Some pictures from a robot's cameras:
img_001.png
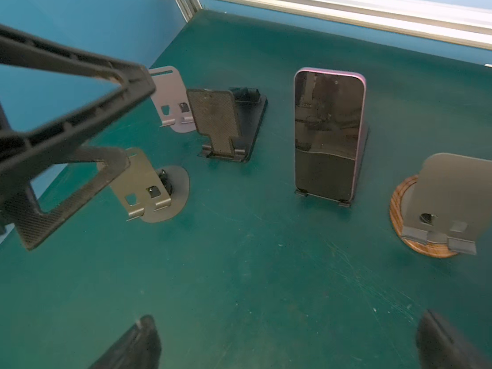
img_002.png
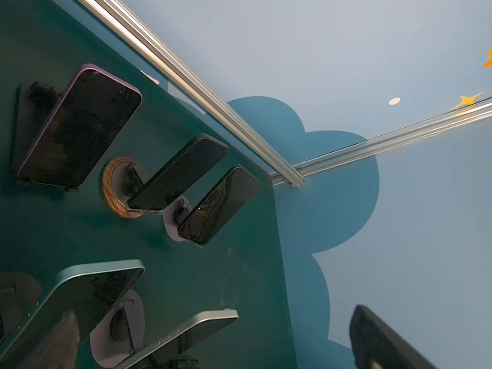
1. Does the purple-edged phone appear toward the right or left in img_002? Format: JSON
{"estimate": "left"}
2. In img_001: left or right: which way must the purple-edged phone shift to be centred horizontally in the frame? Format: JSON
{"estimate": "left"}
